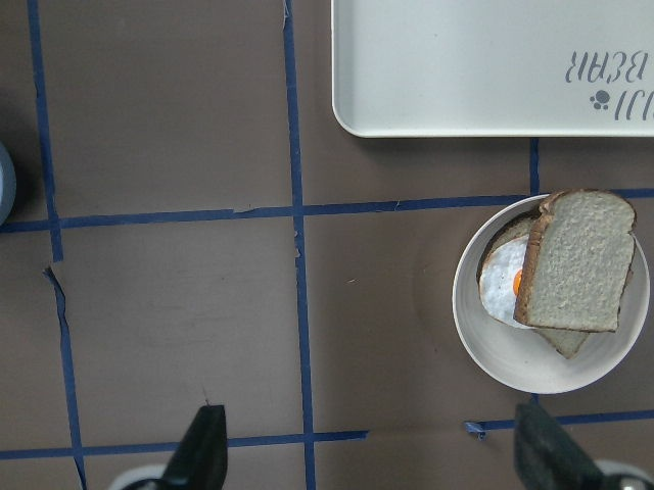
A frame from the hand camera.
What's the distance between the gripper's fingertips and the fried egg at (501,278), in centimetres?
34.2
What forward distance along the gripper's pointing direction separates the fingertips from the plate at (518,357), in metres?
0.326
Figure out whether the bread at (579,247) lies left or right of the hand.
right
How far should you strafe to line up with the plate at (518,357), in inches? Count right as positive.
+7.1
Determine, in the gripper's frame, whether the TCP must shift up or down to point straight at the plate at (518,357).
down
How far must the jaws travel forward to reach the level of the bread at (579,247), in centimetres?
29.2
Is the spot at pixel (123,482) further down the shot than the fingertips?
yes
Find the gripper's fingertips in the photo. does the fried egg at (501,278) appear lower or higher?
higher
